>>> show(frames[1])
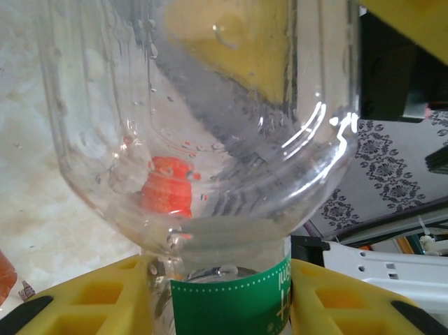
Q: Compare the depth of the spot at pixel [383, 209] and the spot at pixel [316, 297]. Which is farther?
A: the spot at pixel [383, 209]
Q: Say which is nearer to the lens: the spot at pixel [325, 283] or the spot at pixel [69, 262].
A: the spot at pixel [325, 283]
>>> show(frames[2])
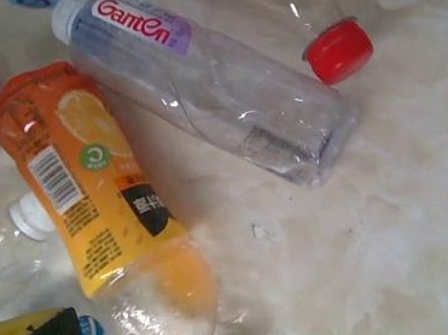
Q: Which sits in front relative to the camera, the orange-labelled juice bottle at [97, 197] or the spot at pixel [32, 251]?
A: the orange-labelled juice bottle at [97, 197]
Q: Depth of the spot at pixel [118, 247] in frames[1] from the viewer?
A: 29.7 centimeters
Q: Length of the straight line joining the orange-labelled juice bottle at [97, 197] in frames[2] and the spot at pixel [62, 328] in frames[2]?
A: 16.8 centimeters
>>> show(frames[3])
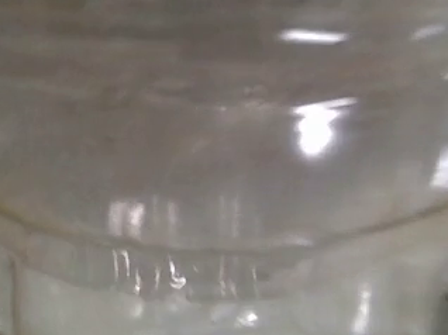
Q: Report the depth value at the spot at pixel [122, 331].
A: 13.6 centimeters
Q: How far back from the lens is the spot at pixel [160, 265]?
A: 12.6 centimeters
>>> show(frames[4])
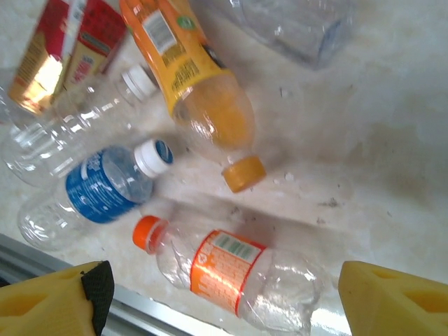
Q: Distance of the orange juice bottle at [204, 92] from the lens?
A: 20.3 centimeters
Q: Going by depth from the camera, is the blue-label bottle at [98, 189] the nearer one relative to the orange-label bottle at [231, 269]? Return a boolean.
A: false
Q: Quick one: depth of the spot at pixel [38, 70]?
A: 27.2 centimeters
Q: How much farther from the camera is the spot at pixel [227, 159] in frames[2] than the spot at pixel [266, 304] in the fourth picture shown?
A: 11.0 centimeters
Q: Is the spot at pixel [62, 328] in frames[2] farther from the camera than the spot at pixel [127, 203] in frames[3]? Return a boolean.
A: false
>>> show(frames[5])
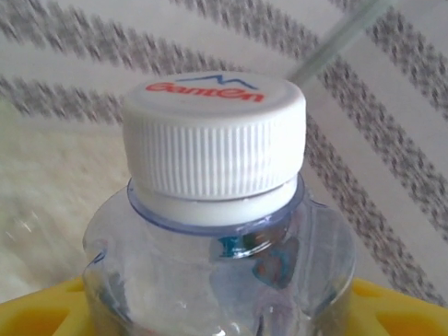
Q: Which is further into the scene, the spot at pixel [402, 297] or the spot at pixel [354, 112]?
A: the spot at pixel [354, 112]
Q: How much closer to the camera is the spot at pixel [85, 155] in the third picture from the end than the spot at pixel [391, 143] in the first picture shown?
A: 39.5 centimeters
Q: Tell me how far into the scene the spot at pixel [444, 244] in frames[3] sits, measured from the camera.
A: 13.0 centimeters
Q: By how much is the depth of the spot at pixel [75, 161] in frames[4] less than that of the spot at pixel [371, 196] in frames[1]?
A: 30.5 centimeters
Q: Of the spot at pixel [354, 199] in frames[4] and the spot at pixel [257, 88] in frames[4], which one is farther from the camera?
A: the spot at pixel [257, 88] in frames[4]
